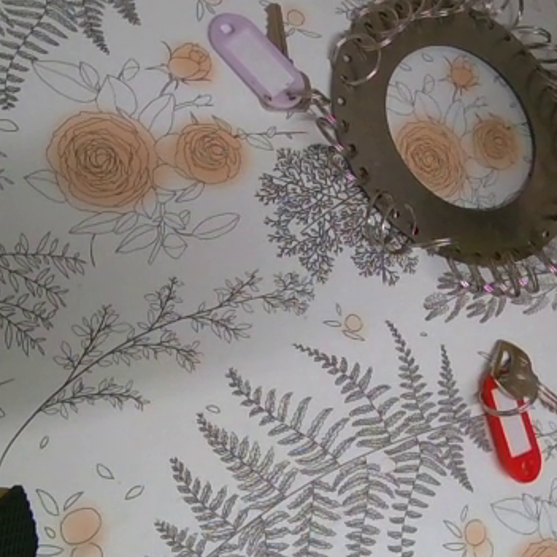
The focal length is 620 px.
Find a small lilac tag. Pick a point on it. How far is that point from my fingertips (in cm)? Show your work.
Where the fingertips would meet: at (298, 512), depth ≈ 9.4 cm
Small lilac tag: at (240, 43), depth ≈ 26.4 cm
Forward = object depth − fingertip depth = 26.4 − 9.4 = 17.0 cm
Right of the fingertips ≈ -2.1 cm
Down from the fingertips ≈ -13.8 cm
Total distance = √(forward² + right² + down²) = √(17.0² + (-2.1)² + (-13.8)²) = 22.0 cm
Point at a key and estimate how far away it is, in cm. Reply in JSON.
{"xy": [275, 16], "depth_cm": 27.5}
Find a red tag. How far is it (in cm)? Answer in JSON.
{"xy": [514, 440], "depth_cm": 26.8}
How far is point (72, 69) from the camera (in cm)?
23.5
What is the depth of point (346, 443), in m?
0.242
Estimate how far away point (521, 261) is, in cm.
29.5
